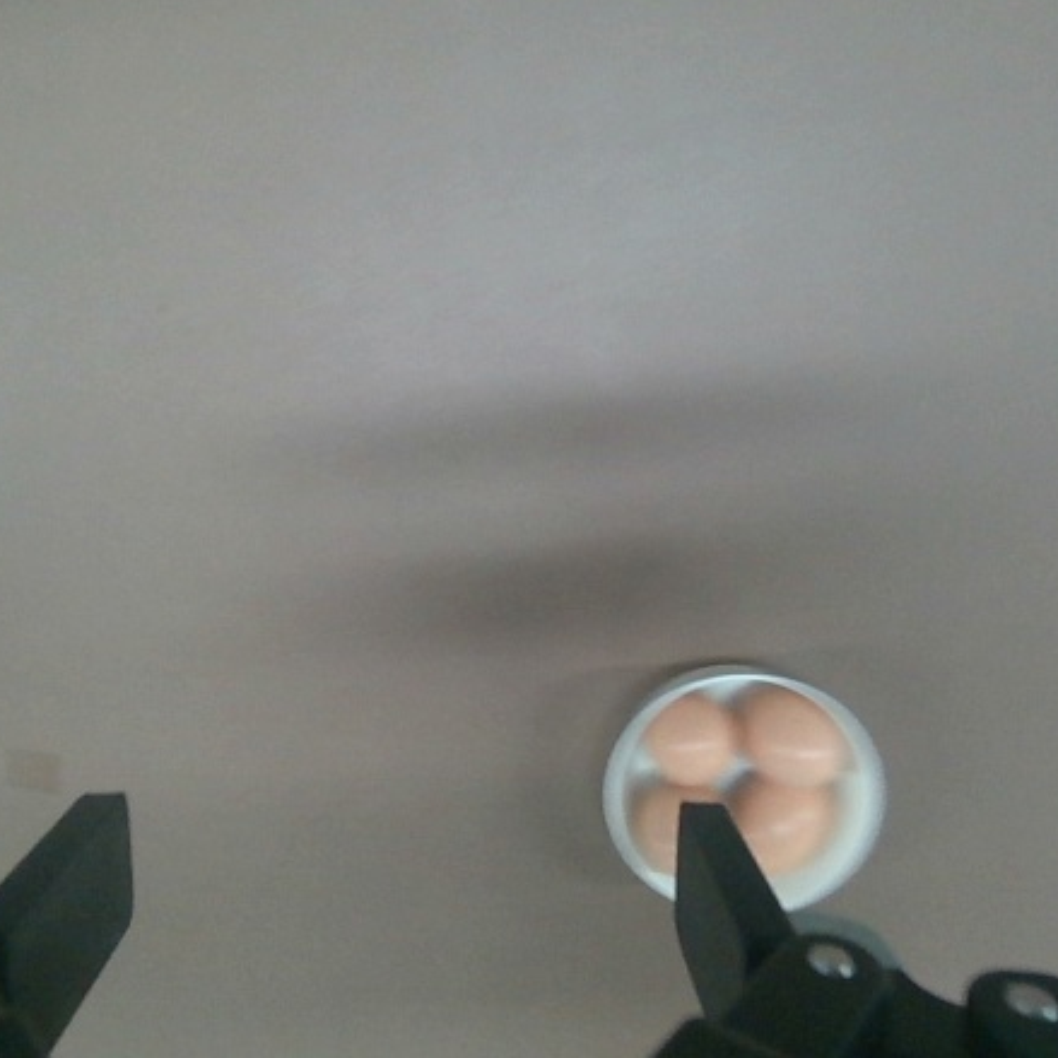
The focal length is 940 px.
Can you tell how far the egg at pixel (x=796, y=745) is from the camera?
411 mm
Determine the physical width of the egg at pixel (x=796, y=745).
43 mm
